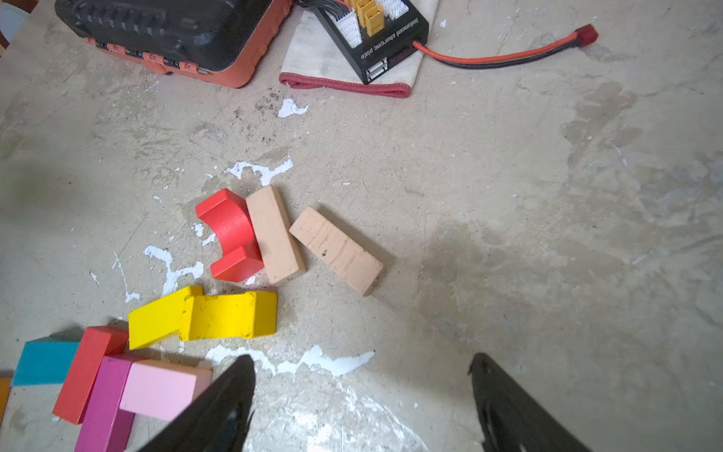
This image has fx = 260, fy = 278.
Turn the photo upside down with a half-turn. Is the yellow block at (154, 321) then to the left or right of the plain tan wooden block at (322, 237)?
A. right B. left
A. right
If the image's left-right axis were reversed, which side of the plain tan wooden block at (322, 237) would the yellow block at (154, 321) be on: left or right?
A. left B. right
B. right
